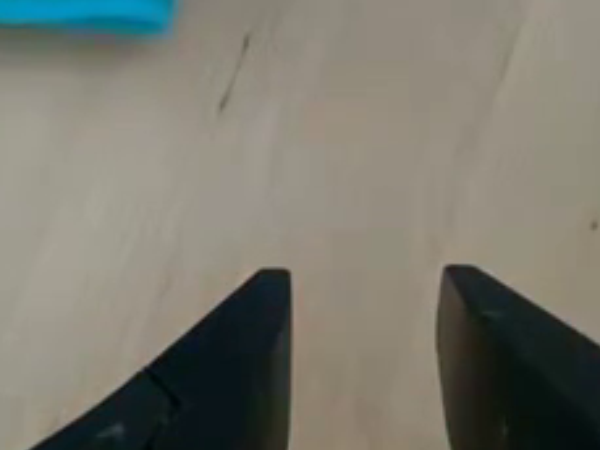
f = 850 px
Which of point <496, 330> or point <336, 262> is the shorter distance from the camera? Point <496, 330>.
Point <352, 22> — depth? ~22.5 centimetres.
Is point <562, 262> nearer than 50 centimetres to the camera or not? Yes.
Tell me the distance from the camera to point <362, 440>. ~21.2 centimetres.
How far away does point <279, 171> sit from the point where this was shot? ~21.8 centimetres.
What is the distance between the camera and point <378, 419>? ~21.3 centimetres.
